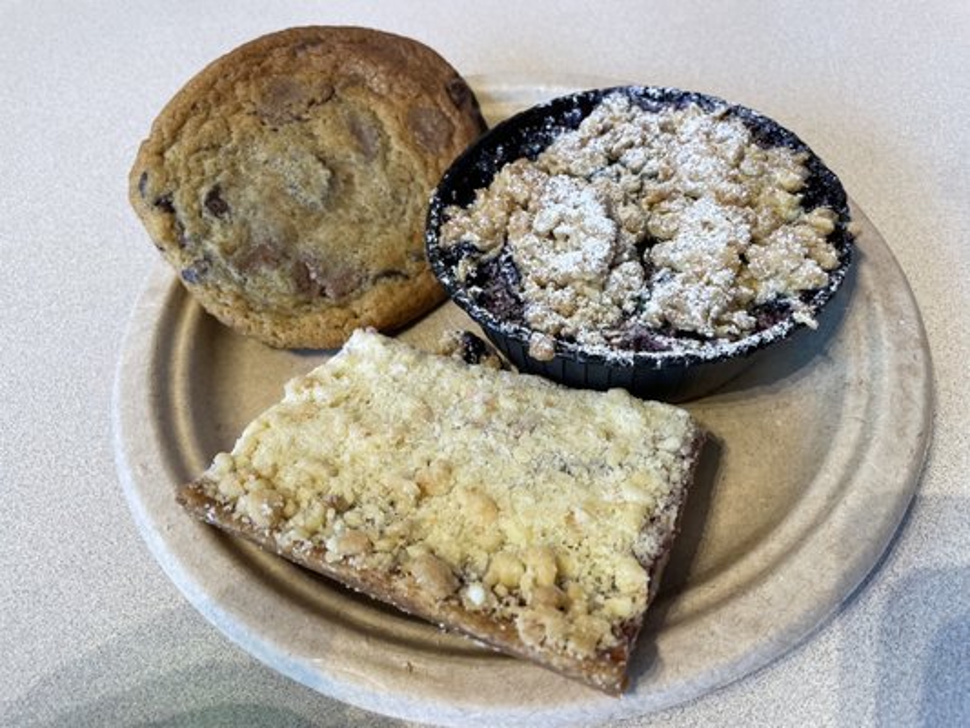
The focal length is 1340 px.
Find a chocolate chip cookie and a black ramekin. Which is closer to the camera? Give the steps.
Chocolate chip cookie: pixel (304, 181), depth ≈ 39.8 cm
Black ramekin: pixel (634, 363), depth ≈ 33.9 cm
Depths: 33.9 < 39.8
Answer: black ramekin
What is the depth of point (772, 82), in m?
0.486
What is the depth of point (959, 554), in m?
0.343
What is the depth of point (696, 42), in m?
0.510
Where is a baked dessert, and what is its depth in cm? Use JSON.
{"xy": [466, 499], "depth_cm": 32.7}
